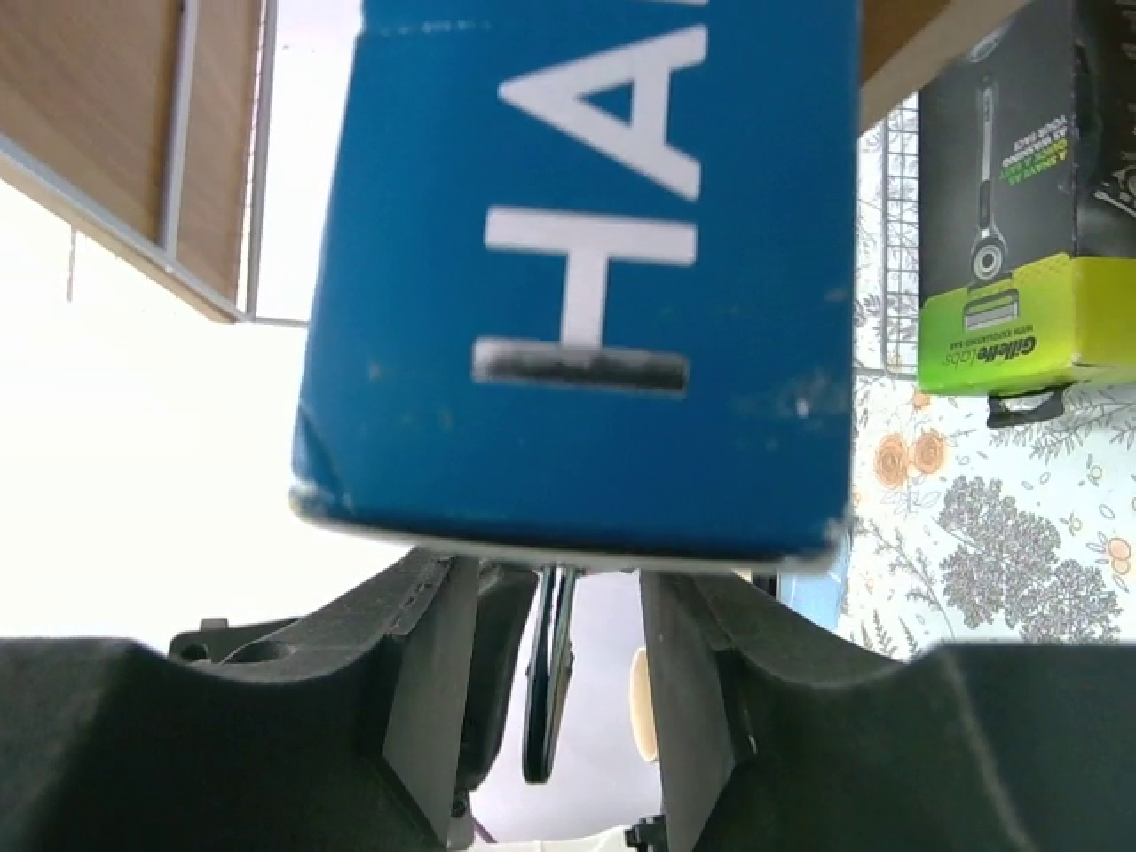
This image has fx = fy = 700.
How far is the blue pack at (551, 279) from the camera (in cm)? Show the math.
True size ≈ 5.1 cm
Opposite edges: (320, 274), (852, 286)
Apparent size = sqrt((852 - 320)^2 + (286 - 274)^2) = 532 px
Distance from the camera = focal length * true size / apparent size = 700 * 5.1 / 532 = 6.7 cm
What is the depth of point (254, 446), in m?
0.820
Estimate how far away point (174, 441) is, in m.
0.805
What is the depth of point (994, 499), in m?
0.400
